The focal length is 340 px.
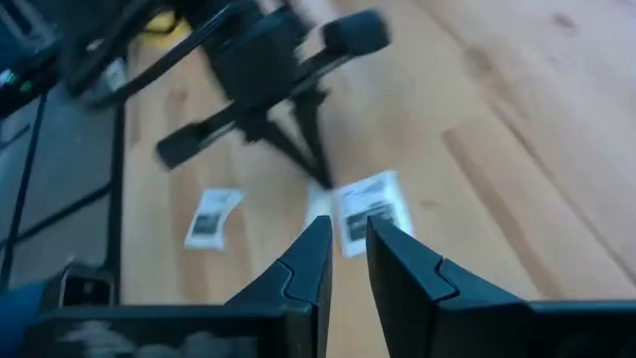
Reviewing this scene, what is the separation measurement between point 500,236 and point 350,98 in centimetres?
17.1

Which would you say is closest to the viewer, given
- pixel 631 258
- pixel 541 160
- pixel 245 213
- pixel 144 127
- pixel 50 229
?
pixel 631 258

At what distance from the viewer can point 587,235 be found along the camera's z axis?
0.651 ft

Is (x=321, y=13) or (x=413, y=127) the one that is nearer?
(x=413, y=127)

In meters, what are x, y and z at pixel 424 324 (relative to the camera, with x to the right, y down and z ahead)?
(0.021, 0.028, 0.066)

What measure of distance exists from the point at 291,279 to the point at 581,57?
0.946 feet

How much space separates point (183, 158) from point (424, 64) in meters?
0.214

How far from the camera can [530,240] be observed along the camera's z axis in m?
0.209

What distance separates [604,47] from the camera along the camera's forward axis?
24.1 cm

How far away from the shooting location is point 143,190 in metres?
0.370

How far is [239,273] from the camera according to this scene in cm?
28.0

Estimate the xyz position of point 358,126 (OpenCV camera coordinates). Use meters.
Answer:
(0.035, -0.045, 0.296)

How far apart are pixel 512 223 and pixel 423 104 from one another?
0.117m

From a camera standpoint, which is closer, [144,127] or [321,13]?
[321,13]

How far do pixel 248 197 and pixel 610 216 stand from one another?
260 millimetres

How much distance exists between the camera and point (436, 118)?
27.1 centimetres

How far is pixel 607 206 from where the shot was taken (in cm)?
20.1

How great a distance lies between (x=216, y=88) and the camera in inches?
15.69

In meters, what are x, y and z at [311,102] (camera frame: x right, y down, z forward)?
(-0.005, -0.057, 0.258)

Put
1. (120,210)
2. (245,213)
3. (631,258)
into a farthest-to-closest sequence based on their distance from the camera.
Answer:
1. (120,210)
2. (245,213)
3. (631,258)

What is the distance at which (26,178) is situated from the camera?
6.911 ft

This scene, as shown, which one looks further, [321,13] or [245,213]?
[321,13]

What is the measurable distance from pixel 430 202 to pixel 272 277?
19.8 centimetres
